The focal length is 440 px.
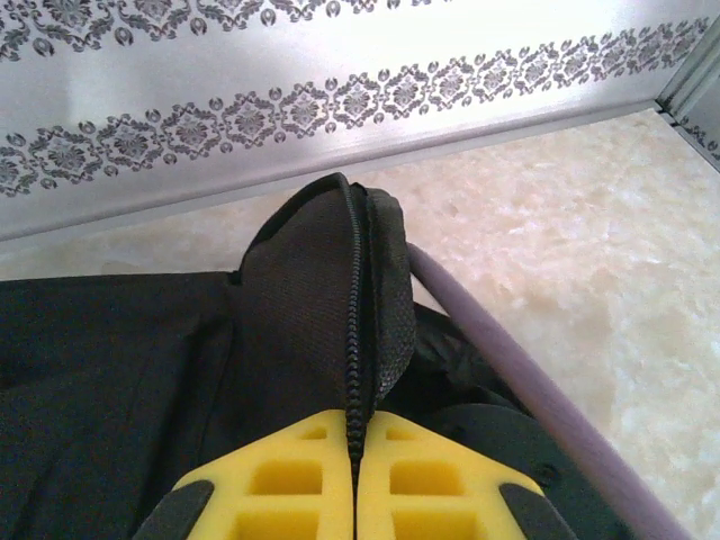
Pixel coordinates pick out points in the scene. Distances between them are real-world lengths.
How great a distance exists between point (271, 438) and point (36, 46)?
1.327ft

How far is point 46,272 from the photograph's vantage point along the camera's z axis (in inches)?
17.21

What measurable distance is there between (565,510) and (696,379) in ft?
1.34

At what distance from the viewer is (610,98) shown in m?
0.64

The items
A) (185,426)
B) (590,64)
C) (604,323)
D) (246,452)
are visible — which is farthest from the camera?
(590,64)

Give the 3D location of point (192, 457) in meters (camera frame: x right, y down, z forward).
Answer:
(-0.104, 0.119, 0.285)

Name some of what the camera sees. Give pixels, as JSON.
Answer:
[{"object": "purple cable", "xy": [506, 371]}]

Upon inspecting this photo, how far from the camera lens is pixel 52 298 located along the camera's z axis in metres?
0.33

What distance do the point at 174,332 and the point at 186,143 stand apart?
227 mm

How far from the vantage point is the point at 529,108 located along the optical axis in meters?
0.60

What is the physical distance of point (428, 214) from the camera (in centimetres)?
50.4

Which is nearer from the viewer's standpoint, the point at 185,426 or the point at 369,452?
the point at 369,452

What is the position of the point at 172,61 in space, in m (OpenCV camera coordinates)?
(-0.158, -0.186, 0.385)

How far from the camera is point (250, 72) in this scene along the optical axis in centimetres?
41.9

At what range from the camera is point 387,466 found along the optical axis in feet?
0.23

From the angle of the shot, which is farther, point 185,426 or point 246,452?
point 185,426

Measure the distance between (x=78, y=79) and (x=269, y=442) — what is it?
41.3 centimetres

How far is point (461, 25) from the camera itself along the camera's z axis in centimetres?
45.7
